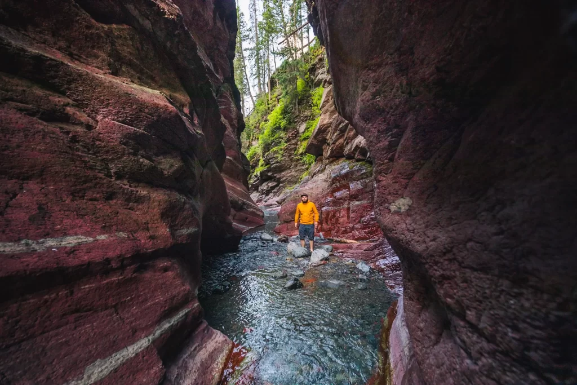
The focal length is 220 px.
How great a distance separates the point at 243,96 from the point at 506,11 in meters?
36.9

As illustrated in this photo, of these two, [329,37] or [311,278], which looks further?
[311,278]

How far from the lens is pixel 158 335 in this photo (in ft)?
7.88

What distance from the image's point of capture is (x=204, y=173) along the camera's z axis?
545 centimetres

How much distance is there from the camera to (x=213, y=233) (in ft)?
22.7

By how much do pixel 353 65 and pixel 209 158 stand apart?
174 inches

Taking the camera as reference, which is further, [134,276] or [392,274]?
[392,274]

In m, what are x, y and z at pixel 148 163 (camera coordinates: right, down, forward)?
(-2.02, -0.41, 3.12)

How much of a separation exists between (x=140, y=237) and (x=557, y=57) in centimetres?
377

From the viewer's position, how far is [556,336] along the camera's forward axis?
1.04 meters

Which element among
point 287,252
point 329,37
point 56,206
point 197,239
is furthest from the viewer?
point 287,252

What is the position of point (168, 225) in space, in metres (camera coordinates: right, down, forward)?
(-1.73, 0.48, 3.10)

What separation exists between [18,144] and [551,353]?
4269mm

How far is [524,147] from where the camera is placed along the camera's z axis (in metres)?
1.19

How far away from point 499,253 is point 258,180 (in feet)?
79.7

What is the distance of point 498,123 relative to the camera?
1357mm

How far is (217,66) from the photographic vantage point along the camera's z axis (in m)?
9.55

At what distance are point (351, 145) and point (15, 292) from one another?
32.0 ft

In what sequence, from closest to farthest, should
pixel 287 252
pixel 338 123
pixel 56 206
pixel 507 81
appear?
pixel 507 81, pixel 56 206, pixel 287 252, pixel 338 123

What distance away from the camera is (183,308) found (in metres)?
2.84

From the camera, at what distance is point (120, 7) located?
3.72m

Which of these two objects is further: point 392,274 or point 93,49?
point 392,274

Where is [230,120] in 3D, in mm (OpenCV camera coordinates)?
(-3455, -4314, 12914)
